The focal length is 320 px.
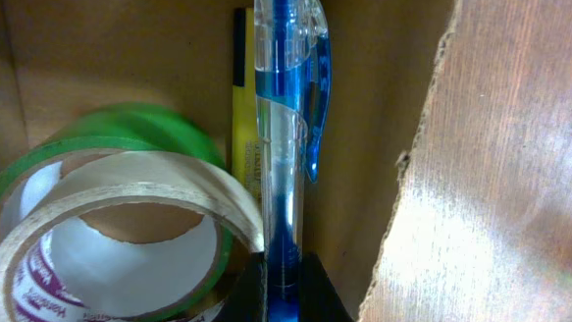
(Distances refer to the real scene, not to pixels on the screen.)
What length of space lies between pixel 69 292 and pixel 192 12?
0.133m

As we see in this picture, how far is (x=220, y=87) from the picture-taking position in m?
0.157

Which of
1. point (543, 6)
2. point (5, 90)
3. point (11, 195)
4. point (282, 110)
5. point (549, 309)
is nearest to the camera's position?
point (282, 110)

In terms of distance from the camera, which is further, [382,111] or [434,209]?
[434,209]

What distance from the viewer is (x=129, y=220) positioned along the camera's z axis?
17.5 cm

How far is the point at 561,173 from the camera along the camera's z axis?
0.225 meters

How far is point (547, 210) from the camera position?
238 millimetres

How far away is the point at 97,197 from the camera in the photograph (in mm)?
92

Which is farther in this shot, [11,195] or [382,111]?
[11,195]

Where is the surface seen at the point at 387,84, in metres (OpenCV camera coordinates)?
(0.028, -0.021, 0.087)

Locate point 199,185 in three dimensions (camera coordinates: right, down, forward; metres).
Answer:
(-0.028, 0.008, 0.103)

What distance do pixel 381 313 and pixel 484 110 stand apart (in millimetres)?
167

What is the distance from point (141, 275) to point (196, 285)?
0.113 feet

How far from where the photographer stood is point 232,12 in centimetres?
14.4

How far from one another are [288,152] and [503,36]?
17.2 centimetres

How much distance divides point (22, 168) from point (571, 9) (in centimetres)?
27.3

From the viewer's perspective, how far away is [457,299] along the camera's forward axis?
26.0cm

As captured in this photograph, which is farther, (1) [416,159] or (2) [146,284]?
(1) [416,159]

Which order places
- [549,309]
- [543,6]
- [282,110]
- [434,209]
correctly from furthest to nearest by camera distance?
1. [549,309]
2. [434,209]
3. [543,6]
4. [282,110]

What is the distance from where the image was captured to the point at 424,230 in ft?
0.727

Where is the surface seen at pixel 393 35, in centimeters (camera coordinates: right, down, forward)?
(2.9, -3.3, 8.4)

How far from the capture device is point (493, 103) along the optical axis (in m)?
0.191

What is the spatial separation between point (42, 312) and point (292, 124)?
123mm
